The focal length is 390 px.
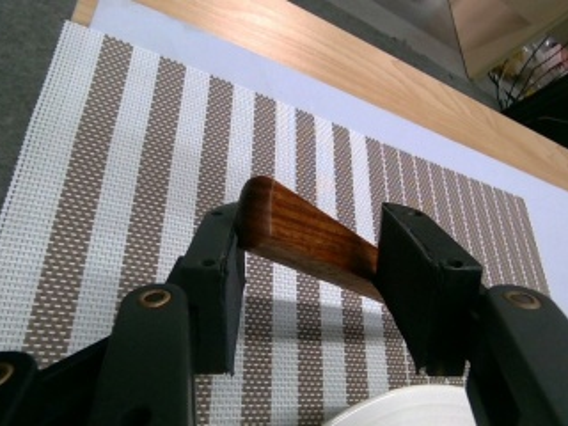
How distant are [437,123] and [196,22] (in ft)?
0.628

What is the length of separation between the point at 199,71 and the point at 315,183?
7.2cm

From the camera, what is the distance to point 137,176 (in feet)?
0.453

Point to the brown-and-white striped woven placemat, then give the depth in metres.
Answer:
[123, 160], 0.137 metres

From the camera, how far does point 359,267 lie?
10.5 centimetres

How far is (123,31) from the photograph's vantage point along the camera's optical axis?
15.7 centimetres

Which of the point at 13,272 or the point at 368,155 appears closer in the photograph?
the point at 13,272

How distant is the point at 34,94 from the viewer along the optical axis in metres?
0.789

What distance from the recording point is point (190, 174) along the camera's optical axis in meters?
0.149

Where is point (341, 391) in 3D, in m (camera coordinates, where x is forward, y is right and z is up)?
(0.149, 0.022, -0.069)

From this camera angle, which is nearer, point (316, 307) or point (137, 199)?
point (137, 199)

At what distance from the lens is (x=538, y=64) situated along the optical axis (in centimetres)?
208.4

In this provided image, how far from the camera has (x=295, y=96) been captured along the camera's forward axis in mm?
195

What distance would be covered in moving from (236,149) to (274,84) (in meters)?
0.048

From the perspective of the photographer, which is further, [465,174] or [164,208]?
[465,174]

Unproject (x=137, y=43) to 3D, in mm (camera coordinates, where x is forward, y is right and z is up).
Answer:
(158, -61, 71)

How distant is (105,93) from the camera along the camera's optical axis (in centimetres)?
14.3

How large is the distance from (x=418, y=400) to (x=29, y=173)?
0.144 m
